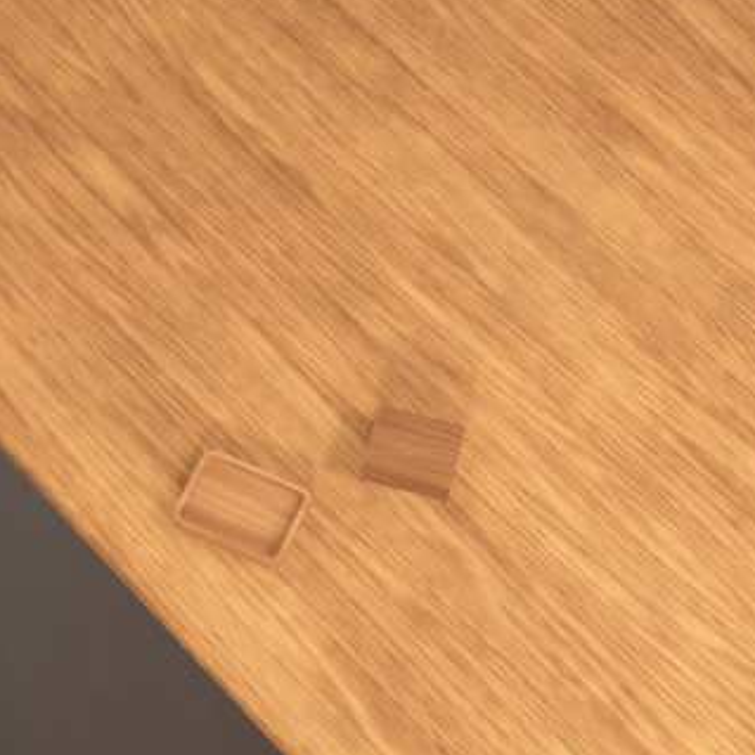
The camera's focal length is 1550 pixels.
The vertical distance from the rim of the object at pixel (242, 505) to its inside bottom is 0.3 inches.
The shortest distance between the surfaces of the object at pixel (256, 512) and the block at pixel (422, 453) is 1.4 inches.
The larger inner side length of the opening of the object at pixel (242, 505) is 2.6 inches.
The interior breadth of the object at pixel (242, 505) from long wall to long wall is 1.8 inches.
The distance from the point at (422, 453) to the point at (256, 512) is 4.3 inches.
